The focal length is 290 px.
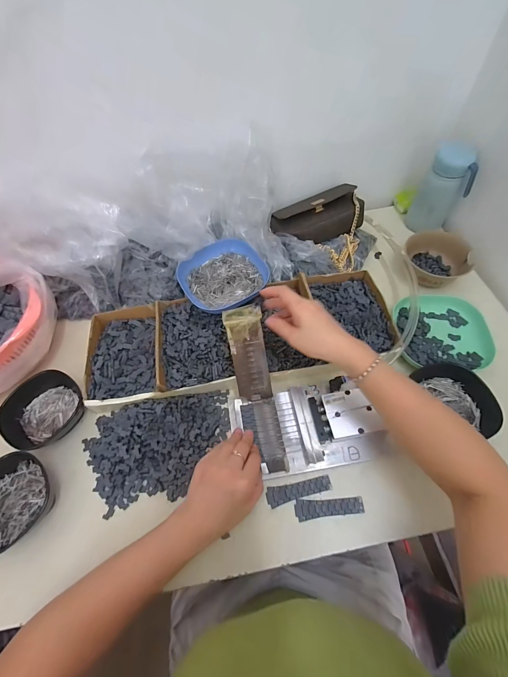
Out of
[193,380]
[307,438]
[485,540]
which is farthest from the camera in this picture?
[193,380]

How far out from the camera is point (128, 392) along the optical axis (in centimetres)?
44.8

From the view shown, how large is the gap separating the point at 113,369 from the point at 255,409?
0.23 metres

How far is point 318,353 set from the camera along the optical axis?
34.2 cm

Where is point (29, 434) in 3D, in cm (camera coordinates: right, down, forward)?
(-32.3, 13.7, 42.2)

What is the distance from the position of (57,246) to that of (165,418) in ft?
1.00

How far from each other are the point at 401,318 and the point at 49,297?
0.58 meters

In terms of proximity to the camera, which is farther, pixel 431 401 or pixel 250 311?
pixel 250 311

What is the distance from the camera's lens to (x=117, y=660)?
25.95 inches

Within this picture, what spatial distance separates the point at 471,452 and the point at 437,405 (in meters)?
0.05

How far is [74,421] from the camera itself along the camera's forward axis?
0.44m

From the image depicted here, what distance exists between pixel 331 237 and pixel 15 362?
564 millimetres

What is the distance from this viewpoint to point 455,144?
493 millimetres

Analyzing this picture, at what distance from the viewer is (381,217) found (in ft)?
2.15

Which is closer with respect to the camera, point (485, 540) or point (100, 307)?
point (485, 540)

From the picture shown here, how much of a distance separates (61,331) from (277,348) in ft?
1.29

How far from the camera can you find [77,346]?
537mm

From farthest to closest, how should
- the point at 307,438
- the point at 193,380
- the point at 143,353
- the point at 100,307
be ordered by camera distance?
the point at 100,307, the point at 143,353, the point at 193,380, the point at 307,438

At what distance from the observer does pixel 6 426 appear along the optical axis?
41.7cm

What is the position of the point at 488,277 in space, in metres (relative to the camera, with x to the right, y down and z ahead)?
(0.421, -0.109, 0.527)

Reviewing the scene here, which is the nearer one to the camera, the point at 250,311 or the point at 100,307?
the point at 250,311

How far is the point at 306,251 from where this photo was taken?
526 mm

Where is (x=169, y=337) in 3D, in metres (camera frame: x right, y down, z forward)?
(-0.135, -0.002, 0.470)
